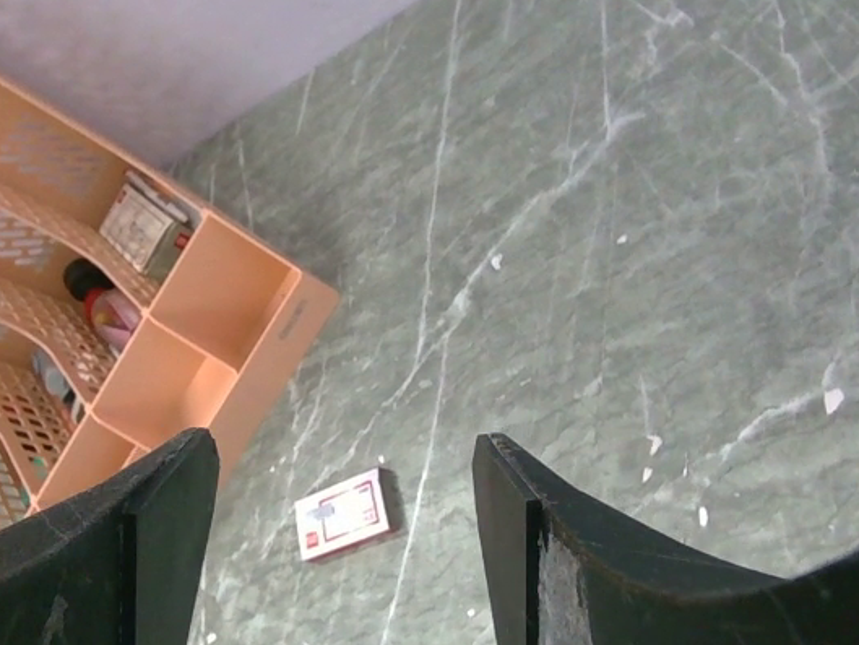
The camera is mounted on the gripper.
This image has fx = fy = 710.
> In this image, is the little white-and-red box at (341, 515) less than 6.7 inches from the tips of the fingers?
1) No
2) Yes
1)
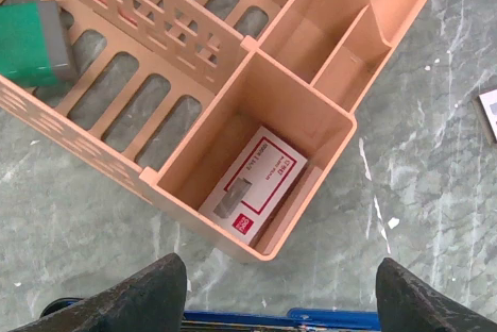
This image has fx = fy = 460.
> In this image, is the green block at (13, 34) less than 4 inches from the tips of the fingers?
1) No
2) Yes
1)
